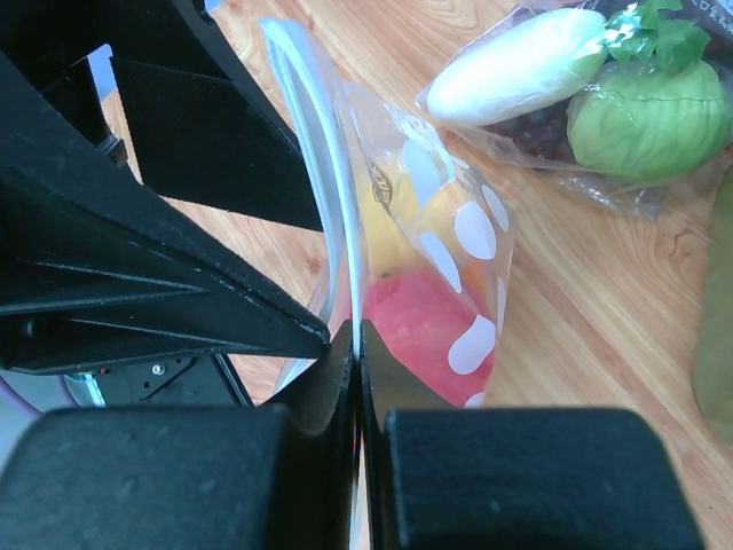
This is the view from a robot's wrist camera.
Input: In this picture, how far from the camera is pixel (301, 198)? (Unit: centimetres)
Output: It's roughly 15.1 cm from the lens.
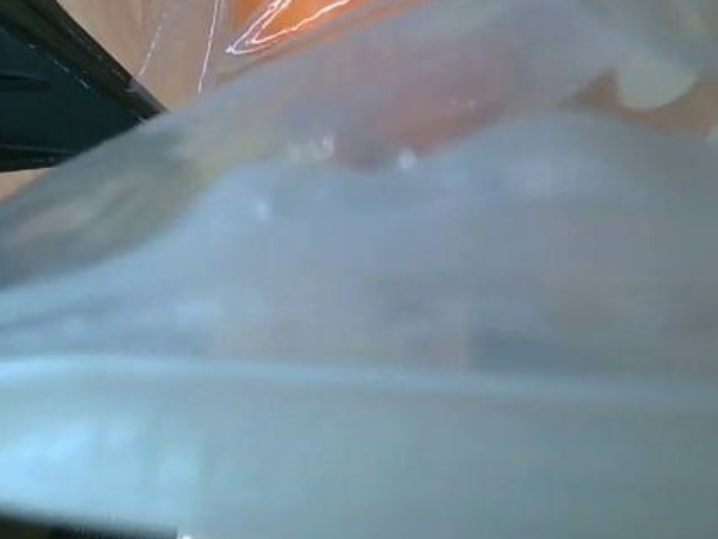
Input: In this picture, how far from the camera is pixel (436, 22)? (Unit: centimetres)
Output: It's roughly 19.9 cm from the lens.
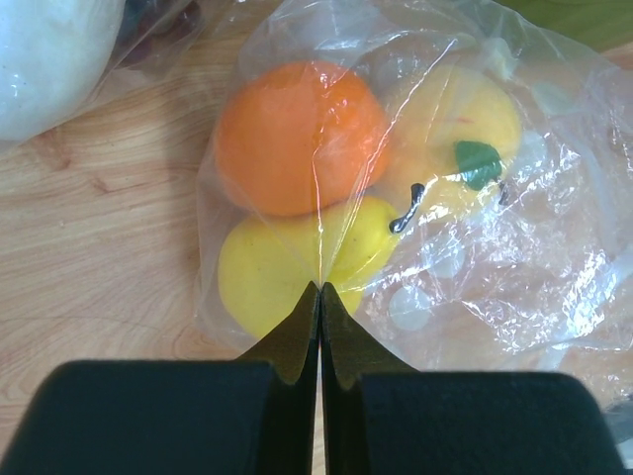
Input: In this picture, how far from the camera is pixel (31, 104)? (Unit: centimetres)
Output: It's roughly 12.3 cm from the lens.
